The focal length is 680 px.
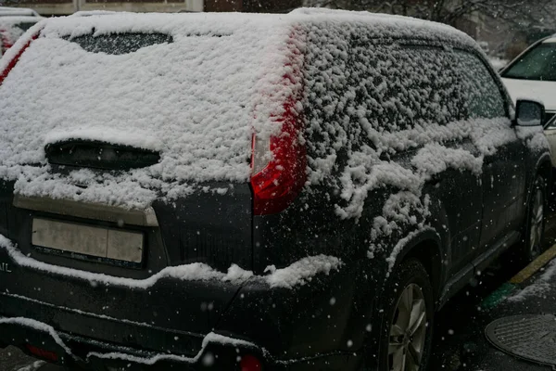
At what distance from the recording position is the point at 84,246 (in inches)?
103

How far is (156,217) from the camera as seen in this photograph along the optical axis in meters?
2.47

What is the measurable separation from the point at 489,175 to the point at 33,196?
8.66ft

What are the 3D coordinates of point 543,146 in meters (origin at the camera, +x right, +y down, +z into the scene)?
(2.12, -0.31, 5.47)

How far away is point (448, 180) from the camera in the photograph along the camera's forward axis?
3.45 meters

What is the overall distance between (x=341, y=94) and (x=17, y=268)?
1481 mm

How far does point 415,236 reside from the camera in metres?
3.02

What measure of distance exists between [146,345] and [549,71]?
8178mm

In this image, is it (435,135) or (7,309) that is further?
(435,135)

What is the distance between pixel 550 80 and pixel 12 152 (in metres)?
7.81

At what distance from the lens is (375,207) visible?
9.05 feet

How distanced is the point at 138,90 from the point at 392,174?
1096 mm

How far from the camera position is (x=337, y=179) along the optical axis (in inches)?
101

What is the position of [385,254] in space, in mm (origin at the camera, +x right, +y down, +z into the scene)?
(436, 281, 2785)

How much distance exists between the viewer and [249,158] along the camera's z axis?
2391 millimetres

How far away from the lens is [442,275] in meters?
3.50

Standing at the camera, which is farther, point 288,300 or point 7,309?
point 7,309

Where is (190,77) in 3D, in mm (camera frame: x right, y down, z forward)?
(-331, -408, 2588)

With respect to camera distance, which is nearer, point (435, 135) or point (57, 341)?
point (57, 341)

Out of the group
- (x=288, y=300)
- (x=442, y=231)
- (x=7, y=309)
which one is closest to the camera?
(x=288, y=300)

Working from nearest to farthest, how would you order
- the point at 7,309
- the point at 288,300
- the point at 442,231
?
1. the point at 288,300
2. the point at 7,309
3. the point at 442,231

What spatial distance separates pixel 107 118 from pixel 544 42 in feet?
29.3

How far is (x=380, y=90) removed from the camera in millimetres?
3006
